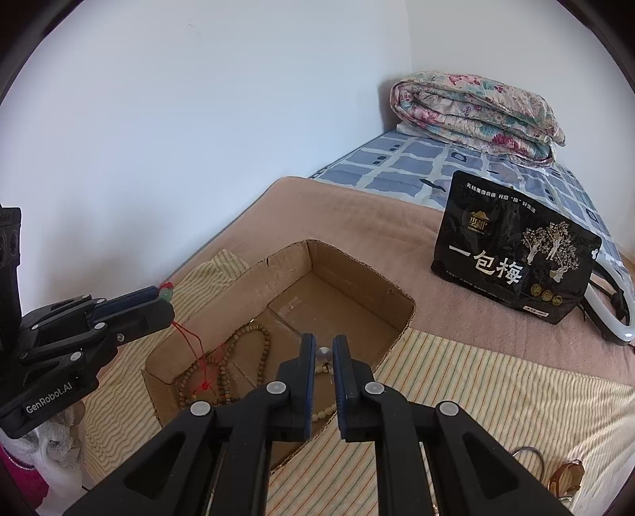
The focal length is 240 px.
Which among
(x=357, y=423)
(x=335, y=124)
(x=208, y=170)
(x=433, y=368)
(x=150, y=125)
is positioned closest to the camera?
(x=357, y=423)

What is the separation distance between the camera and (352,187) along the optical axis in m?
0.546

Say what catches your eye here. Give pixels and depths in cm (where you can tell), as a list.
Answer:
- ring [530, 457]
- black snack bag [512, 254]: 23.5 cm
- pendant [167, 292]: 13.4 cm

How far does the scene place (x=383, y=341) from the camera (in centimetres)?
26.0

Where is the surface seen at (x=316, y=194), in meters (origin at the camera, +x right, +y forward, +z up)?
(-0.006, 0.496, 0.172)

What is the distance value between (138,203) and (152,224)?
49 millimetres

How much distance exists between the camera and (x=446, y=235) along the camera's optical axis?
27.9cm

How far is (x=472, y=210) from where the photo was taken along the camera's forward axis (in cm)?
25.0

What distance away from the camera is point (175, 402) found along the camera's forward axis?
0.210 meters

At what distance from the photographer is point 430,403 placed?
8.16 inches

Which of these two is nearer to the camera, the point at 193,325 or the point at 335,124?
the point at 193,325

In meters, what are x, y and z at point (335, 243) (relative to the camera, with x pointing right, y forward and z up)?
(0.027, 0.393, 0.052)

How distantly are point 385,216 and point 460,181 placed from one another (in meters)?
0.191

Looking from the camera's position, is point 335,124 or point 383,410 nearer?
point 383,410

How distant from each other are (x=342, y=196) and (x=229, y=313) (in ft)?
1.090

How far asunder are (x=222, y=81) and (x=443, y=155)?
2.302 ft

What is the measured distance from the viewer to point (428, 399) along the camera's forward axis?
210 millimetres

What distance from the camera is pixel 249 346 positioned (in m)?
0.274
